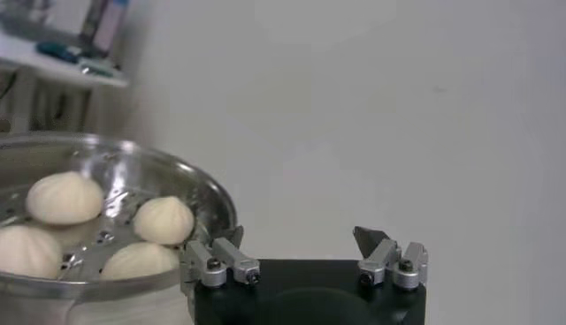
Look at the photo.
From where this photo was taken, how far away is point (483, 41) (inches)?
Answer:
~14.0in.
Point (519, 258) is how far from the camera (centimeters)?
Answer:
~32.3cm.
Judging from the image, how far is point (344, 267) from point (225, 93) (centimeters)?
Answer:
~63.4cm.
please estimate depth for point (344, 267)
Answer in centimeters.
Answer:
~16.4cm.
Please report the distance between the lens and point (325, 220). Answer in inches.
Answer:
~19.9in.
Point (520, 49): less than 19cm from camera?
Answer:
No.
